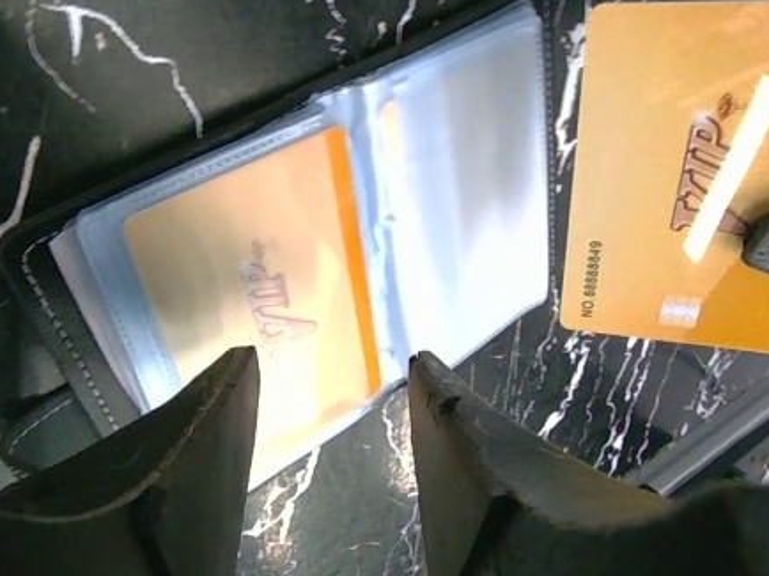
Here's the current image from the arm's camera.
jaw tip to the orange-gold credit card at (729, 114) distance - 9.3 cm
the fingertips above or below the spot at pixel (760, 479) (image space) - above
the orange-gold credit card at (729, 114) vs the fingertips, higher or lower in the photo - higher
